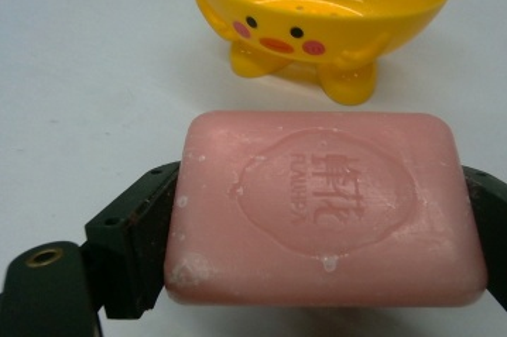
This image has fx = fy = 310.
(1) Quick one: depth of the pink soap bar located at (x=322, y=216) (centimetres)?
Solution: ~7.2 cm
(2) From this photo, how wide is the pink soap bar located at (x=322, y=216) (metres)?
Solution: ~0.048 m
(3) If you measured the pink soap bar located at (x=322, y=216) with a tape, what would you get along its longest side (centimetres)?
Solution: ~7.2 cm
